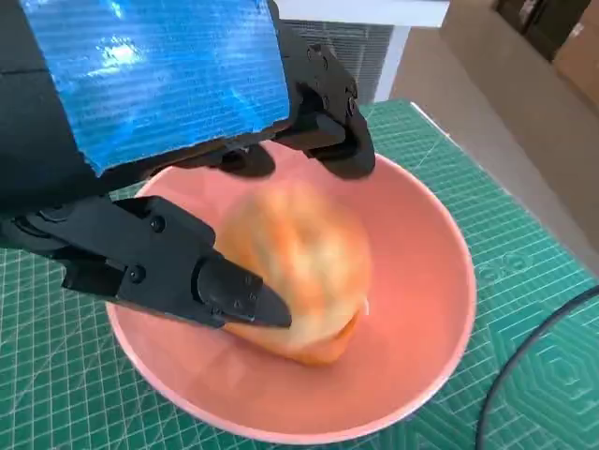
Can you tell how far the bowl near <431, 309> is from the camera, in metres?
The bowl near <431, 309> sits about 0.215 metres away.
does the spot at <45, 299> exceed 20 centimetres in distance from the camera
yes
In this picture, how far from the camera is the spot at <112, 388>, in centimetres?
23.2 centimetres from the camera.
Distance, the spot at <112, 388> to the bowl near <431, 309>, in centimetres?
My estimate is 20.5 centimetres.
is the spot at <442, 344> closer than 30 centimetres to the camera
yes
